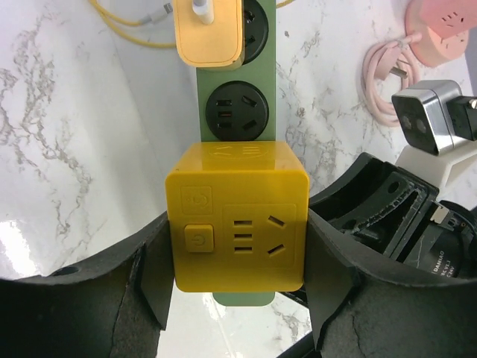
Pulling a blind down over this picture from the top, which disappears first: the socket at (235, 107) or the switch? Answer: the socket
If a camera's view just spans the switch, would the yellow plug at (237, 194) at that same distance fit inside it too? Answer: no
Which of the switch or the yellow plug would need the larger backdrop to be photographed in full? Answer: the yellow plug
